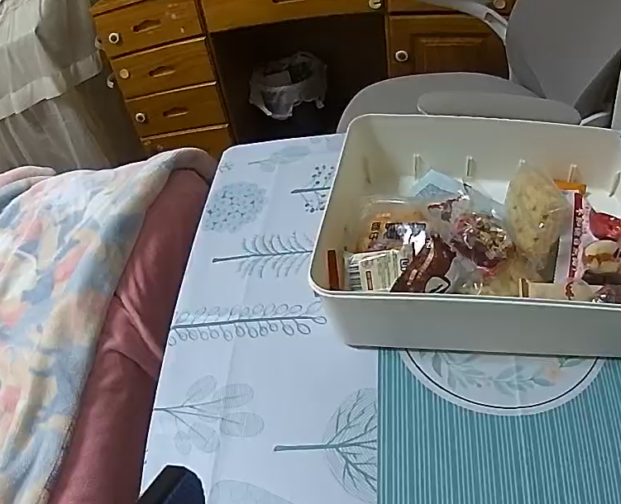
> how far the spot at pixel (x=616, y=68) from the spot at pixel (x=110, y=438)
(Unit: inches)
It's about 35.3 inches.
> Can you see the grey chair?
Yes
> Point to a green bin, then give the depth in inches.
I can't spot any green bin.
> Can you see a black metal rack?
No
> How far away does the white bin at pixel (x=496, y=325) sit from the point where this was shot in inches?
14.9 inches or so.
